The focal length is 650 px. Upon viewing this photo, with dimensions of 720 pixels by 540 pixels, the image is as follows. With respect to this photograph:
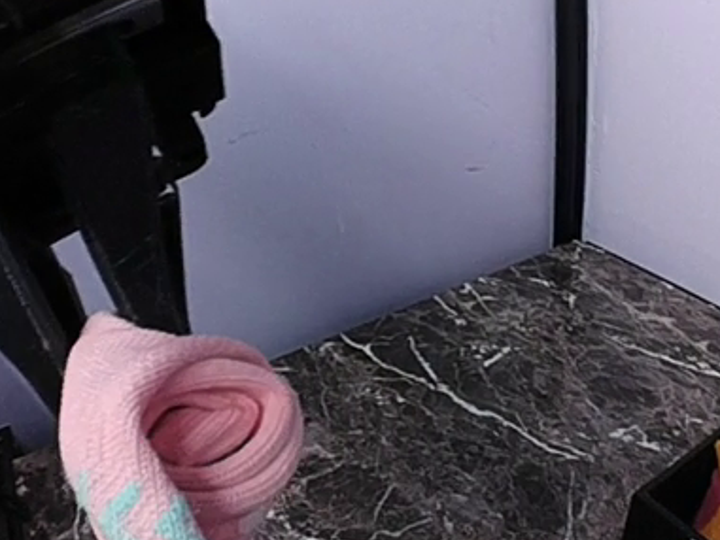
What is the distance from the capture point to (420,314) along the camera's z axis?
0.69 meters

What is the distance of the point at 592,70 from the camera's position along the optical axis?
74.0 cm

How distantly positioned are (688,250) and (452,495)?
437 mm

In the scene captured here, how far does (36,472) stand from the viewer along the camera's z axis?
512mm

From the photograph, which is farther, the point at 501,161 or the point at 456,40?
the point at 501,161

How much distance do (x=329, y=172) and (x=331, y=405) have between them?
23.7 cm

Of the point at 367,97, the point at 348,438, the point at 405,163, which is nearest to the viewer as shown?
the point at 348,438

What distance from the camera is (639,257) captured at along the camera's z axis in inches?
30.18

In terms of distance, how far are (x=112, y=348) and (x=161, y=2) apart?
76mm

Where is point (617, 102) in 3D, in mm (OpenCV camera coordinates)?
(307, -205, 723)

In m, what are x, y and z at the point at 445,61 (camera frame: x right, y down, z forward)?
(0.091, -0.229, 0.680)

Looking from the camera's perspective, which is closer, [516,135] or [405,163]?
[405,163]

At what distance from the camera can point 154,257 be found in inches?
4.77

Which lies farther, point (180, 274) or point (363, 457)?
point (363, 457)

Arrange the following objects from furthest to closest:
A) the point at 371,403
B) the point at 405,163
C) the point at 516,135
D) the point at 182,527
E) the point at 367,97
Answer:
the point at 516,135
the point at 405,163
the point at 367,97
the point at 371,403
the point at 182,527

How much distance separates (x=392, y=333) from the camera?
0.66 meters

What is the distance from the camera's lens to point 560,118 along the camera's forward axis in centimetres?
78.1

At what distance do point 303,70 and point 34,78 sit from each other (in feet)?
1.69

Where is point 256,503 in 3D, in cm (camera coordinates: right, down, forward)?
(-1.7, 3.7, 9.9)

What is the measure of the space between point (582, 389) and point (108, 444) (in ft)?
1.72

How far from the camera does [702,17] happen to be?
1.896 feet

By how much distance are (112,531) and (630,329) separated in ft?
2.04

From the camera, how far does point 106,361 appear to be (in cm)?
9.6
